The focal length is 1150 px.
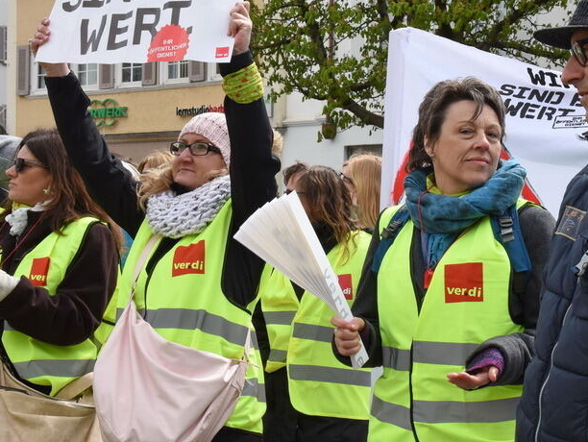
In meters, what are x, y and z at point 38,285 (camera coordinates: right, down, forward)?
(-0.94, 0.24, 4.18)

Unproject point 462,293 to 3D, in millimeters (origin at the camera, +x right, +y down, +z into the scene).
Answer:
(480, 207, 3264)

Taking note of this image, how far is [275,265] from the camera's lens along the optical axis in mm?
3210

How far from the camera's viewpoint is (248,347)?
370 centimetres

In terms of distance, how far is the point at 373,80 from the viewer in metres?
16.9

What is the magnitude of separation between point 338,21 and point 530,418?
14.7m

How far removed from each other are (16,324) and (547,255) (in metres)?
1.87

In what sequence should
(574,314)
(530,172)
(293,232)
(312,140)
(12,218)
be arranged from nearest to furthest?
(574,314) → (293,232) → (12,218) → (530,172) → (312,140)

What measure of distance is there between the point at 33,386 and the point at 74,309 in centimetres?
34

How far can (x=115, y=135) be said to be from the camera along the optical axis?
104 feet

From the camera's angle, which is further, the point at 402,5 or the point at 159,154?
the point at 402,5

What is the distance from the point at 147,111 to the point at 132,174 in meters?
26.6

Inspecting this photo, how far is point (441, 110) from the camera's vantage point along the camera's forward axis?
351cm

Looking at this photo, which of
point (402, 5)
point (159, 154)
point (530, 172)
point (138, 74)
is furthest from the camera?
point (138, 74)

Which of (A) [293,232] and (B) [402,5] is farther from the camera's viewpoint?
(B) [402,5]

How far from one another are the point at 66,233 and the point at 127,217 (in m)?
0.33

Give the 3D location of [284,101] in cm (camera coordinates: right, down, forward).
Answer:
(-21, -278, 2671)

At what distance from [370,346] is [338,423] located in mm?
1581

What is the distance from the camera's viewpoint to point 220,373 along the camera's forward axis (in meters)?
3.47

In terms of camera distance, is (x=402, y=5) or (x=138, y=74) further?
(x=138, y=74)

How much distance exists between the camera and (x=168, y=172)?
392 cm

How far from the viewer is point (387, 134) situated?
4.99m

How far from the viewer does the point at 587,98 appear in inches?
105
